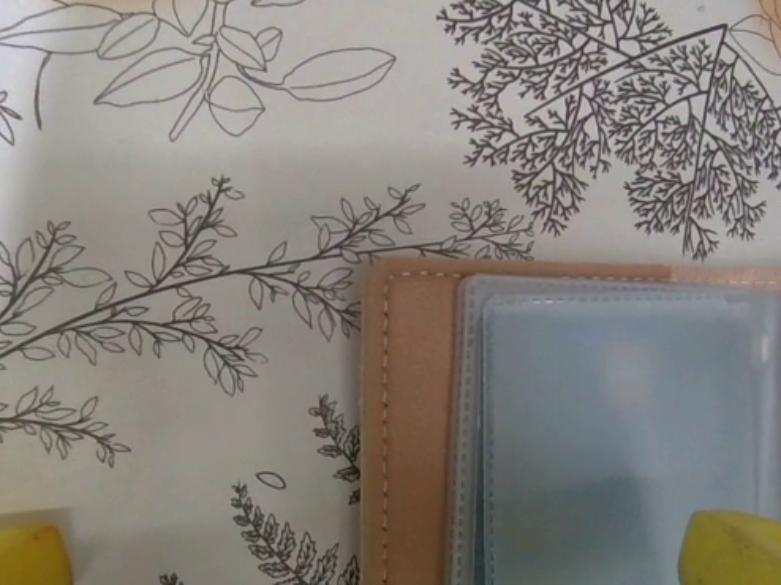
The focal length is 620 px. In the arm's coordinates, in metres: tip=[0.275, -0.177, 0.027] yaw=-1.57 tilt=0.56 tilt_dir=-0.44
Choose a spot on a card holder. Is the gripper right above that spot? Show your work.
Card holder: pixel (402, 481)
Spot straight below the gripper: (353, 526)
Gap right in the picture: about 0.009 m
Gap up in the picture: about 0.007 m
Picture right, in the arm's axes = (cos(yaw), sin(yaw)) = (cos(-1.57), sin(-1.57)) = (0.001, -1.000)
Picture up, in the arm's axes = (-sin(yaw), cos(yaw)) = (1.000, 0.001)
Move = gap right * picture right + gap up * picture up = 0.009 * (0.001, -1.000) + 0.007 * (1.000, 0.001) = (0.007, -0.009) m
Target = tip + move = (0.275, -0.177) + (0.007, -0.009) = (0.282, -0.186) m
Distance to move = sqrt(0.007^2 + (-0.009)^2) = 0.011 m
Lined up (within 0.02 m)? 0.011 < 0.02, so yes
